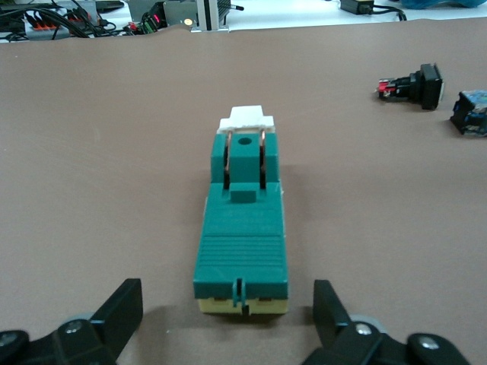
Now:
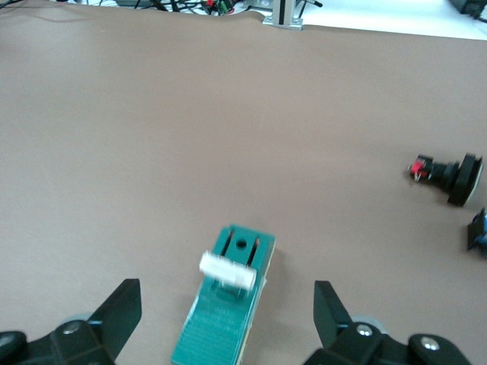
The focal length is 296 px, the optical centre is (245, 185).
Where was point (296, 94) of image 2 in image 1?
[244, 68]
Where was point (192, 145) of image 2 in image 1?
[148, 116]
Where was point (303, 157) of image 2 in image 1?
[271, 104]
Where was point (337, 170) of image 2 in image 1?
[309, 107]
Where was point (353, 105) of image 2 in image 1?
[301, 66]
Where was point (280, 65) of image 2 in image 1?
[219, 54]
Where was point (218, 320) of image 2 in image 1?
[243, 223]
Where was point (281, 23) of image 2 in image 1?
[209, 29]
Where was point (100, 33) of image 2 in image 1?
[15, 58]
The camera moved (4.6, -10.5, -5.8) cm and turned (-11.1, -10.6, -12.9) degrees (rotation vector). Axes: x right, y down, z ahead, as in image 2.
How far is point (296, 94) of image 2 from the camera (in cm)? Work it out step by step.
In image 1: (244, 68)
Lens distortion: small
Corrected for the turn = (244, 68) rotated by (11.1, 10.6, 12.9) degrees = (339, 1)
Shift in y = 1 - 94 = -93 px
Pixels from centre = 1 - 185 = -184 px
Depth = (focal length * move down - pixels from centre * move ahead) / shift = (296 * (-10.5) - (-184) * (-5.8)) / (-93) = (-3108 - 1067.2) / (-93) = -4175.2 / (-93) = 44.9 cm
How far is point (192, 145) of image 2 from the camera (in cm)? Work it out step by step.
In image 1: (148, 116)
Lens distortion: small
Corrected for the turn = (148, 116) rotated by (11.1, 10.6, 12.9) degrees = (225, 41)
Shift in y = 41 - 145 = -104 px
Pixels from centre = 41 - 185 = -144 px
Depth = (focal length * move down - pixels from centre * move ahead) / shift = (296 * (-10.5) - (-144) * (-5.8)) / (-104) = (-3108 - 835.2) / (-104) = -3943.2 / (-104) = 37.9 cm
